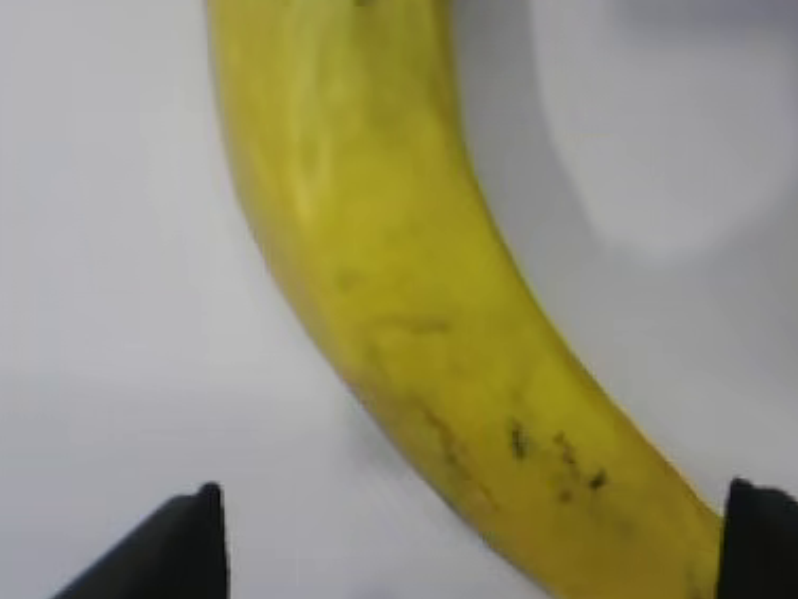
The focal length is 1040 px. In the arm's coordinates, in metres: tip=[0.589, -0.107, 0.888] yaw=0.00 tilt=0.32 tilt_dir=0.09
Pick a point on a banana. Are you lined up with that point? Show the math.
Banana: pixel (418, 295)
Where the gripper would land: (382, 409)
Gap right in the image ≈ 0.006 m
Gap up in the image ≈ 0.018 m
Image right, in the arm's axes = (cos(yaw), sin(yaw)) = (cos(0.00), sin(0.00)) = (1.000, 0.000)
Image up, in the arm's axes = (-sin(yaw), cos(yaw)) = (0.000, 1.000)
Move = gap right * image right + gap up * image up = 0.006 * (1.000, 0.000) + 0.018 * (0.000, 1.000) = (0.006, 0.018) m
Target = tip + move = (0.589, -0.107) + (0.006, 0.018) = (0.595, -0.089) m
Length of the move = sqrt(0.006^2 + 0.018^2) = 0.019 m
Lined up (within 0.02 m)? 0.019 < 0.02, so yes
